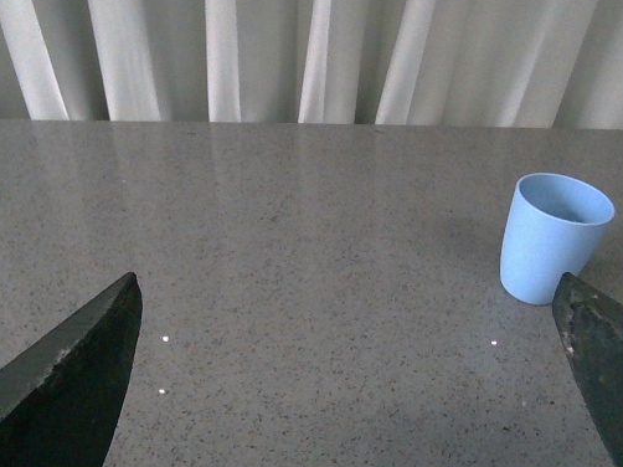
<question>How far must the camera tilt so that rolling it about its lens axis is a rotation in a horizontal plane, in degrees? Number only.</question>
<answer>53</answer>
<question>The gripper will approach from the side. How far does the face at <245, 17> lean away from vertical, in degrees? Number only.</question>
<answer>5</answer>
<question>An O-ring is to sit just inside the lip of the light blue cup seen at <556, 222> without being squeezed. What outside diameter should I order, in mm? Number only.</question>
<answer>70</answer>
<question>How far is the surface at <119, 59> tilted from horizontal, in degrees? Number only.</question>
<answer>83</answer>
